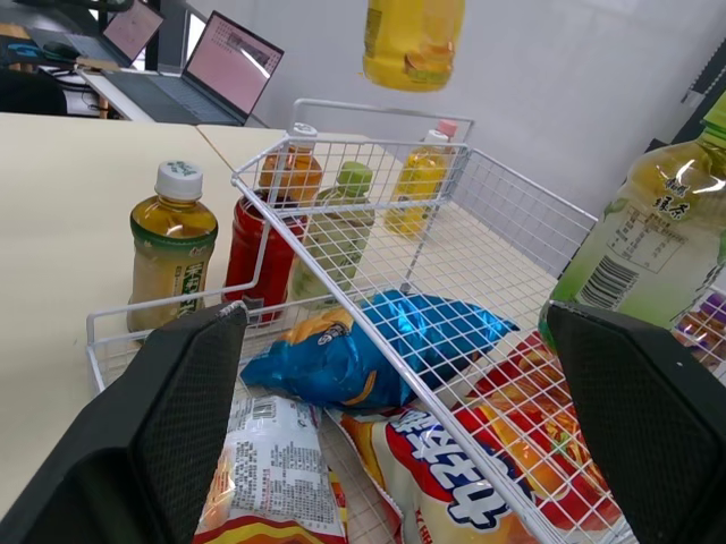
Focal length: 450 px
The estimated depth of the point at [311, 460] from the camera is 10.7in.
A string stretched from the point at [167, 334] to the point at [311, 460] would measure 8.8in.
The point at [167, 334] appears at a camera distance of 2.9in.
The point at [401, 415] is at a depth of 11.9in.
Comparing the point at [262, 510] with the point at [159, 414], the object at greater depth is the point at [262, 510].
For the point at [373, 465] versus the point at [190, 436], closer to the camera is the point at [190, 436].
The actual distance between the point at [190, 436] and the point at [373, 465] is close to 9.8in.
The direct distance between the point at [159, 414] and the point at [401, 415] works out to 10.2in.
